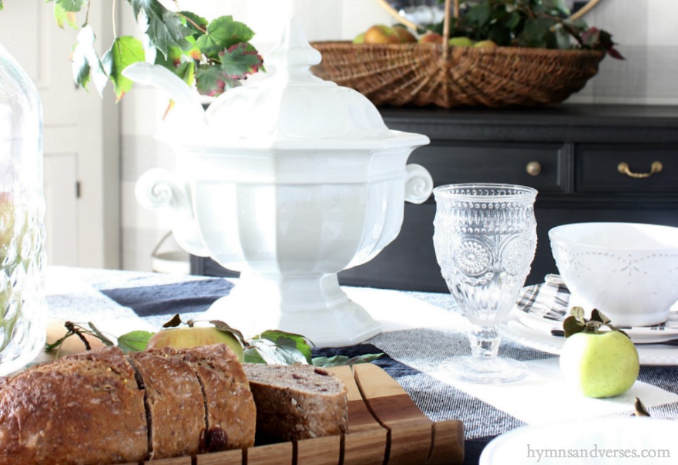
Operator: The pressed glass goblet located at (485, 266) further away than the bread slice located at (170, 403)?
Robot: yes
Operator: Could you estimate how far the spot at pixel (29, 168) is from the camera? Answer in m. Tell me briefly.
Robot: 1.036 m from the camera.
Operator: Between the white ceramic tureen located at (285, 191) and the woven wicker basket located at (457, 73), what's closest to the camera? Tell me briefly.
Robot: The white ceramic tureen.
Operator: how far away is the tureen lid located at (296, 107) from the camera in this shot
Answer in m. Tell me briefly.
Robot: Looks like 1.168 m.
